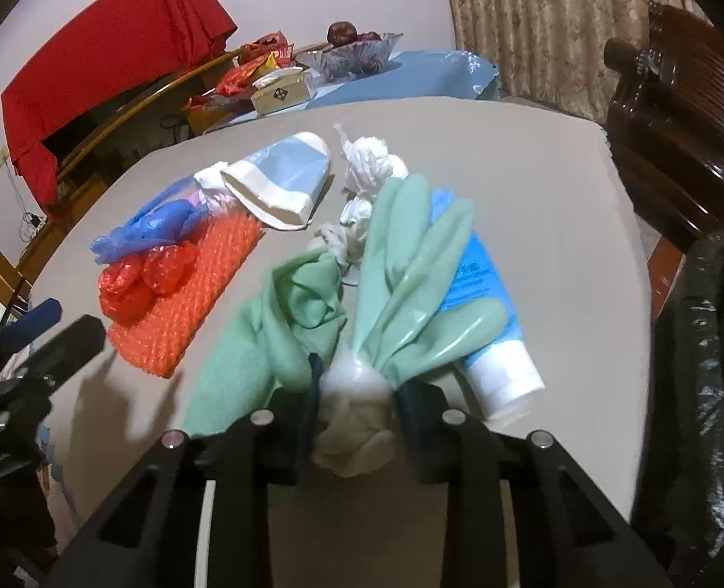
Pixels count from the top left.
Can you measure the spot at (564, 352) to the green rubber glove at (405, 263)? Answer in a sentence.
A string stretched from the spot at (564, 352) to the green rubber glove at (405, 263) would measure 9.4 cm.
Give the depth of the green rubber glove at (405, 263) relative to the camera. Answer in a sentence.
The distance from the camera to the green rubber glove at (405, 263) is 12.3 cm.
From where the camera stands, is the spot at (564, 352) or the spot at (176, 219) closer? Answer in a sentence.
Looking at the spot at (564, 352) and the spot at (176, 219), what sits nearer the lens is the spot at (564, 352).
